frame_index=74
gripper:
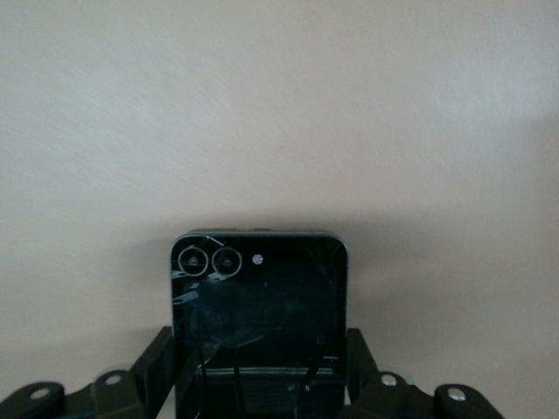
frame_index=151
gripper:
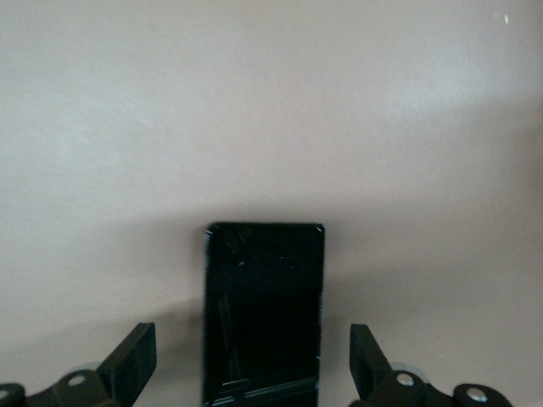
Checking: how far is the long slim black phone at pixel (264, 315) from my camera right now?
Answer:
0.177 m
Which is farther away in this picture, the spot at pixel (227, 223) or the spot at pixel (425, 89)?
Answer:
The spot at pixel (425, 89)
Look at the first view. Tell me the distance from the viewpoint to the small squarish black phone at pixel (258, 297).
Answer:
0.140 m
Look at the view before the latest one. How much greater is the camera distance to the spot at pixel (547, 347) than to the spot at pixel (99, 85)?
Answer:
0.044 m
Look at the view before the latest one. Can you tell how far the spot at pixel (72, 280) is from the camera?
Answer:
0.172 m
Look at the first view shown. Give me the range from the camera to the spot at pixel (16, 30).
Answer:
0.157 m
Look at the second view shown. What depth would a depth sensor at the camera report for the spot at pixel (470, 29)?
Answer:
0.216 m
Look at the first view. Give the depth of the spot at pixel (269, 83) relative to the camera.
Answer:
0.175 m
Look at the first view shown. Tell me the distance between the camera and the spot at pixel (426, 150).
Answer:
0.185 m
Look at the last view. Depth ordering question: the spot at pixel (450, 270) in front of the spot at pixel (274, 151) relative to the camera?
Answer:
No
